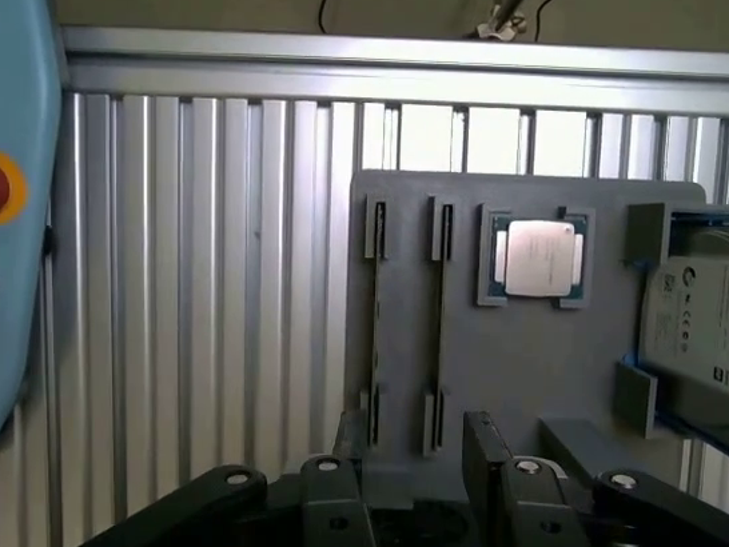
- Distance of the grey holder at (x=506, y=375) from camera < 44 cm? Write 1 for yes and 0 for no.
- 1
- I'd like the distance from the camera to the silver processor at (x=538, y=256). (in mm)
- 292 mm
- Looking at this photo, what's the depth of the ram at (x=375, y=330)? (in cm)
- 30.6 cm
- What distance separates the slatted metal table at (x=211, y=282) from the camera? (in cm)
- 31.6 cm
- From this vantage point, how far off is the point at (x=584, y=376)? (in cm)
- 31.2 cm
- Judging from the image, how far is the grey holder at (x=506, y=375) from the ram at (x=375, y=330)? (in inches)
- 3.3 in
